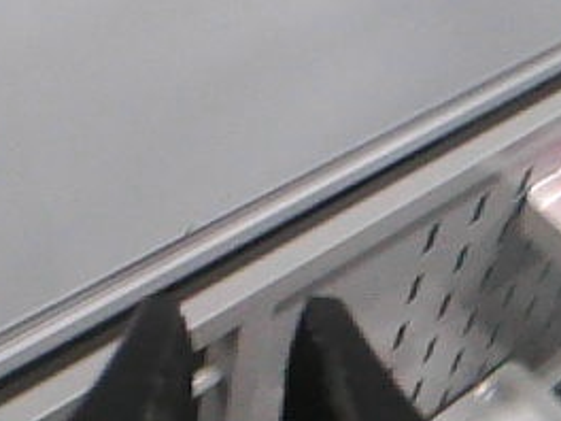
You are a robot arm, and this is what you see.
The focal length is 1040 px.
- Quick one: depth of the surface at (321, 62)?
[A] 8.0 inches
[B] 15.4 inches
[C] 4.2 inches
- B
- Let me check the distance from the surface at (372, 383) to the surface at (317, 186).
[A] 9.6 inches
[B] 13.6 inches
- B
- At what distance from the camera does the surface at (173, 56) appear?
[A] 24.2 inches
[B] 44.8 inches
[C] 13.1 inches
- C
